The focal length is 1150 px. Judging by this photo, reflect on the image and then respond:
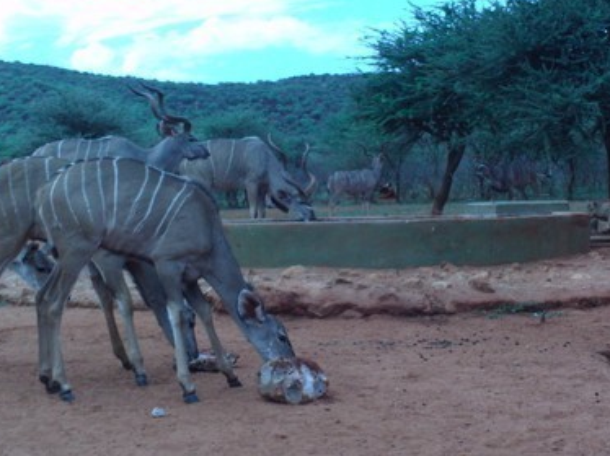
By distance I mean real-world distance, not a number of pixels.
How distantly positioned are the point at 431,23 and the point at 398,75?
6.87 ft

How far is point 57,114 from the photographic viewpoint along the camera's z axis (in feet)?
114

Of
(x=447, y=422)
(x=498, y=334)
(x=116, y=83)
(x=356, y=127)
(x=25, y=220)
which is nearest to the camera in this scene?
(x=447, y=422)

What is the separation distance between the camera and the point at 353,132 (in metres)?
38.7

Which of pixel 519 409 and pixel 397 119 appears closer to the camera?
pixel 519 409

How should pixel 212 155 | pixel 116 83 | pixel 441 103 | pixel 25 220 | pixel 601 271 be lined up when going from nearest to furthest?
1. pixel 25 220
2. pixel 601 271
3. pixel 212 155
4. pixel 441 103
5. pixel 116 83

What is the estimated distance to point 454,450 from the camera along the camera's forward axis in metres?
6.66

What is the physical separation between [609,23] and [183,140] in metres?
11.2

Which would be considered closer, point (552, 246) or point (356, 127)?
point (552, 246)

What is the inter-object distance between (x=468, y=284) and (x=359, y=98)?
14.6 meters

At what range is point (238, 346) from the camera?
11.0m

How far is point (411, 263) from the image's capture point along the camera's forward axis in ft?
45.8

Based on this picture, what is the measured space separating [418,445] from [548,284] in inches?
259

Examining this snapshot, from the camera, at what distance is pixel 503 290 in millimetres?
12714

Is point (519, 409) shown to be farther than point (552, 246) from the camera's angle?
No

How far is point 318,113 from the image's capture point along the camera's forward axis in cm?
5858

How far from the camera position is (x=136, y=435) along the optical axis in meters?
7.20

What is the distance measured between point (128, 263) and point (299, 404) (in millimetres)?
2200

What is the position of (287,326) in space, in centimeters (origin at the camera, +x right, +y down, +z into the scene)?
(-18, 103, 1206)

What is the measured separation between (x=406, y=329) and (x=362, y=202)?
2463 cm

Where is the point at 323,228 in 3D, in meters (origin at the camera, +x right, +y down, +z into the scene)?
(0.23, 0.01, 14.07)

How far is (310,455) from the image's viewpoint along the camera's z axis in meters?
6.64

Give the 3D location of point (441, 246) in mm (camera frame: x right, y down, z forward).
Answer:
(1670, 230, 14075)
